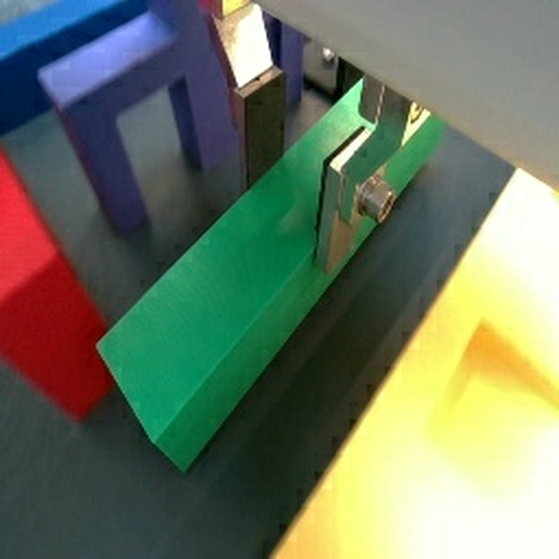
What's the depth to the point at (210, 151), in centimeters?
22.3
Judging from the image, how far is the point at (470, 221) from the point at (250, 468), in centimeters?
16.4
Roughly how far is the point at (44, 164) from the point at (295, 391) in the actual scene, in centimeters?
21.2
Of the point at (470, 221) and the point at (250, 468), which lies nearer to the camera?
point at (250, 468)
